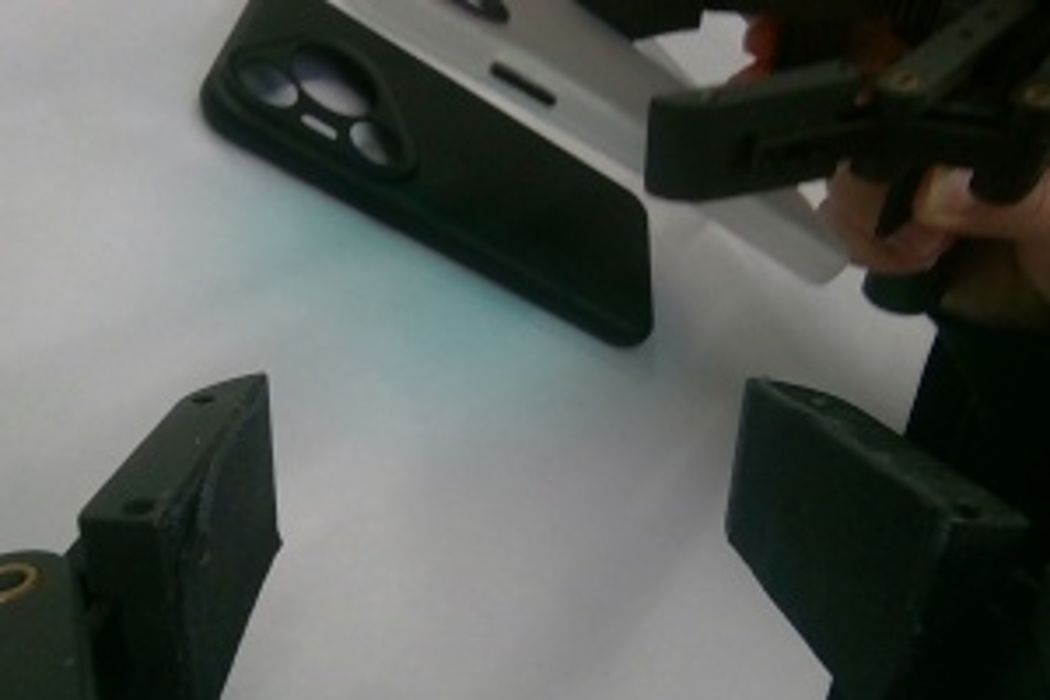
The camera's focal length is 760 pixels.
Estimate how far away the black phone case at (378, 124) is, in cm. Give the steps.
Real span ~ 16.1 cm
Endpoints: (225, 43), (648, 269)
Span in pixels = sqrt((648 - 225)**2 + (269 - 43)**2) = 480 px
Distance from the camera = focal length * real span / span in pixels = 760 * 16.1 / 480 = 25.5 cm
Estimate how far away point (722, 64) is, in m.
0.41
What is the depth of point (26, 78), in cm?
19.3
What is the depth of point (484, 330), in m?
0.24
